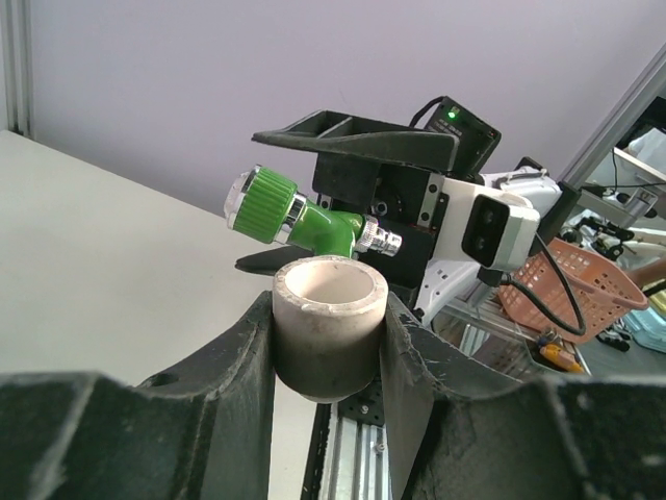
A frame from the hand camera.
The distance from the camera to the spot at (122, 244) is 66.2 cm.
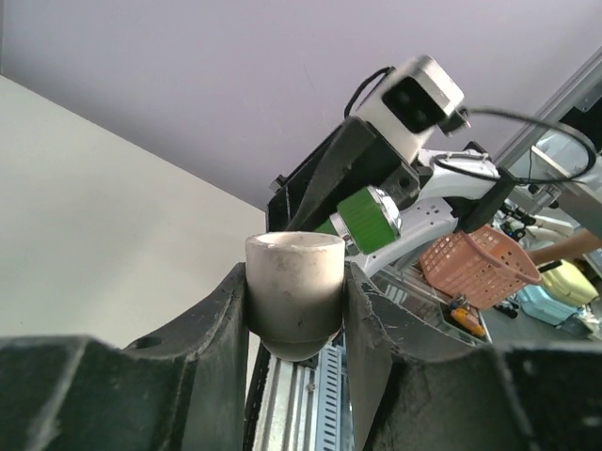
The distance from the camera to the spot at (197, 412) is 6.3 cm.
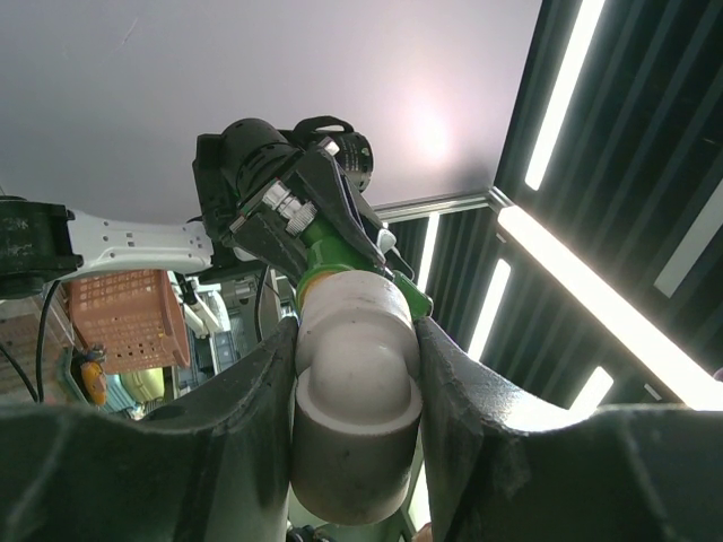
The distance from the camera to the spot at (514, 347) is 334.4 cm.
